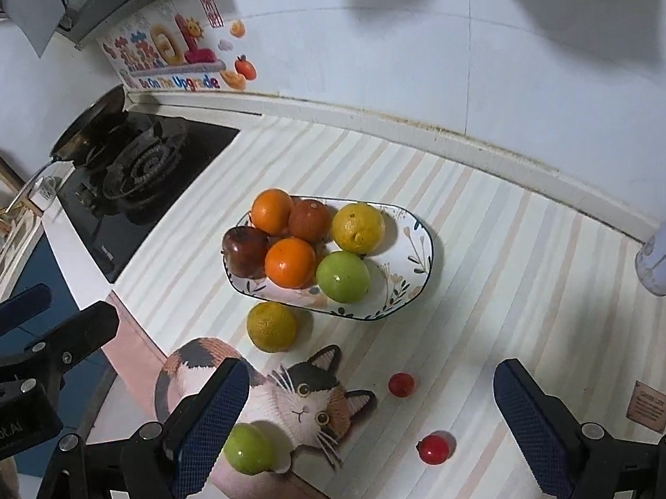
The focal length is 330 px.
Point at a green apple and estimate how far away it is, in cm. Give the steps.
Position in the image: (340, 273)
Edges: (324, 258), (363, 297)
Span in the image = sqrt((363 - 324)^2 + (297 - 258)^2) = 55 px
Physical span ≈ 6.0 cm
Distance = focal length * physical span / span in the image = 330 * 6.0 / 55 = 36.0 cm
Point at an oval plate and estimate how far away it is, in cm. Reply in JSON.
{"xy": [400, 263], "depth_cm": 40.2}
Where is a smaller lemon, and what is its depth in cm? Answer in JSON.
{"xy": [272, 326], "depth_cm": 34.3}
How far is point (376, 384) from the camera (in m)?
0.348
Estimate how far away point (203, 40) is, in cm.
50.2
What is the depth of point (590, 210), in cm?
39.8
